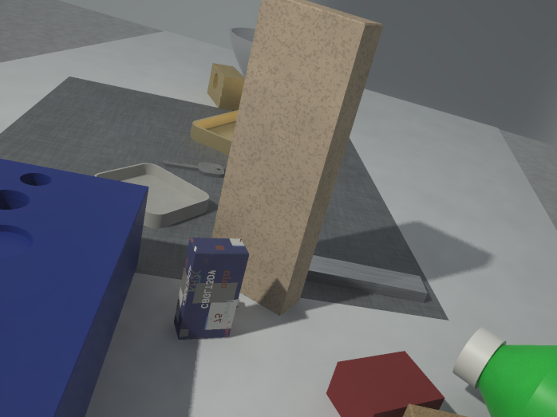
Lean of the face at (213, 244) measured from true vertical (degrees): 90
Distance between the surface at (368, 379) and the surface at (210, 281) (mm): 93
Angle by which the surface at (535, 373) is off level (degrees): 50
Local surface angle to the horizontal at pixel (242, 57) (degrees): 59
